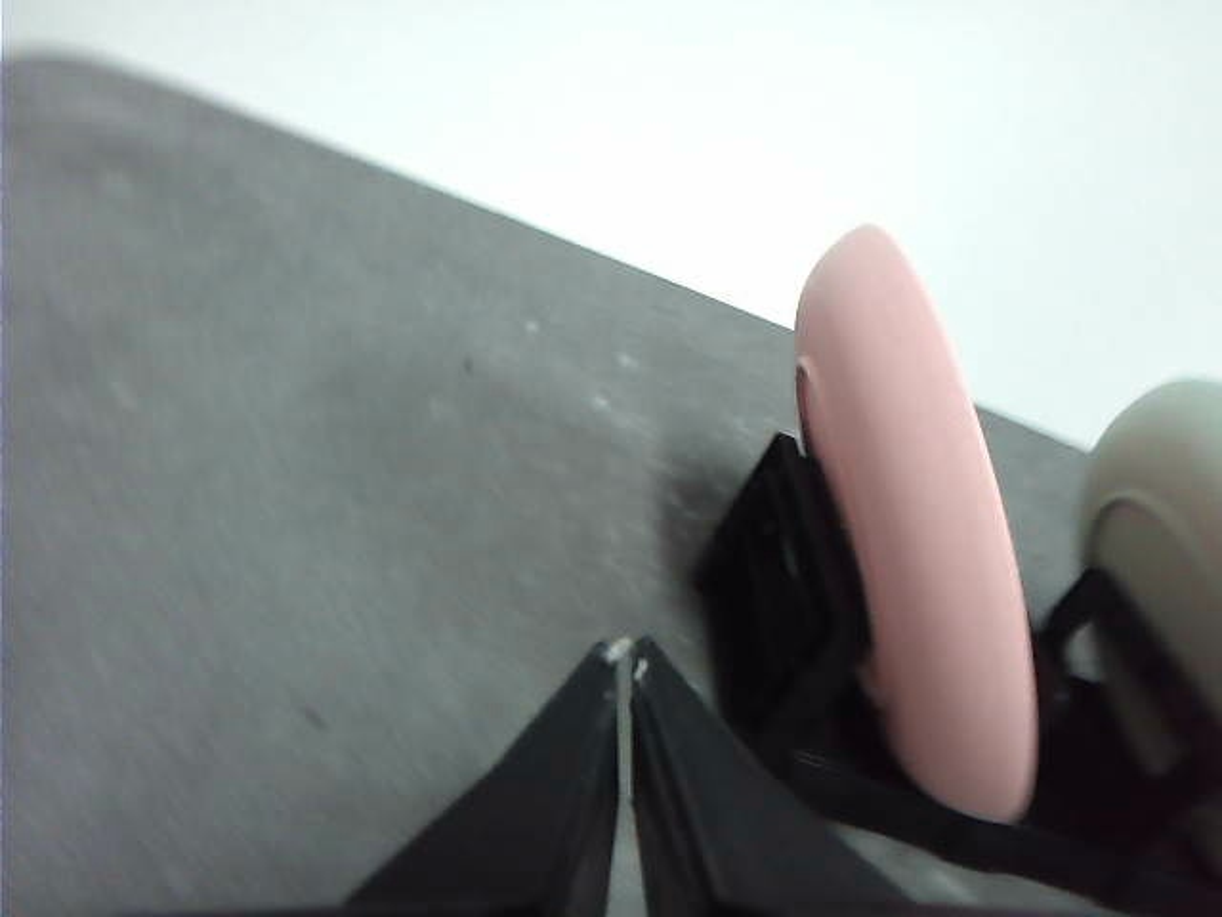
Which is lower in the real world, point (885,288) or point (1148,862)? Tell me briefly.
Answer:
It's point (1148,862).
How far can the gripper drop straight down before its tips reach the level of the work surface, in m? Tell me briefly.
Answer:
The tips are 0.130 m up.
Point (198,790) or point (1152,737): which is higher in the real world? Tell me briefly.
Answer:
Point (1152,737) is higher.
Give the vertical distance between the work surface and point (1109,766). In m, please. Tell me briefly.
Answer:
Its height is 0.027 m.
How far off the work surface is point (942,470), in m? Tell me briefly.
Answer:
Its height is 0.139 m.
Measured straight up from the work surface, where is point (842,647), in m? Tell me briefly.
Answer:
Its height is 0.072 m.
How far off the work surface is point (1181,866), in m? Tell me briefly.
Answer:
It's 0.023 m up.
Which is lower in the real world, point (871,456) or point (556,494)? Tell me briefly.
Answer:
It's point (556,494).
